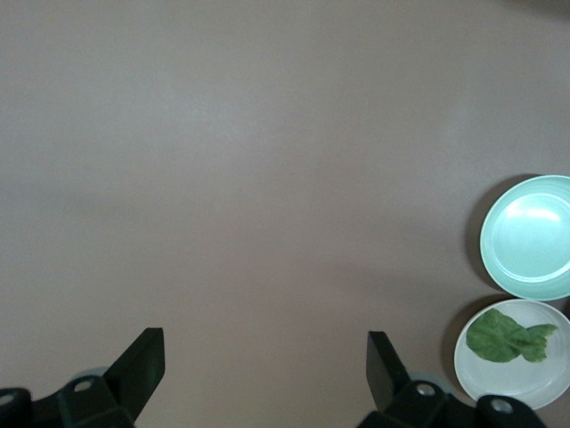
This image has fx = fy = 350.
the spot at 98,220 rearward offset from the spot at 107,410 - 49.8 cm
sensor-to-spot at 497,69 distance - 52.3 cm
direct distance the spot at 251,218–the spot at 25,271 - 42.0 cm
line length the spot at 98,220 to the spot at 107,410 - 57.2 cm
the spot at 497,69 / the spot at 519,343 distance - 43.5 cm
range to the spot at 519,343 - 55.2 cm
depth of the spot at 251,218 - 57.5 cm
